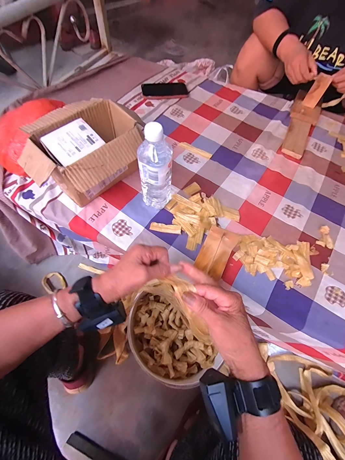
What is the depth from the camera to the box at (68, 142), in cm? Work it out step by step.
Opposite edges: (49, 155), (93, 130)
Physical size across the line of sight ≈ 10.7 cm
Size in the image = sqrt((93 - 49)^2 + (155 - 130)^2) = 51 px
Focal length ≈ 210 px
Distance from the camera = focal length * physical size / size in the image = 210 * 10.7 / 51 = 44.1 cm
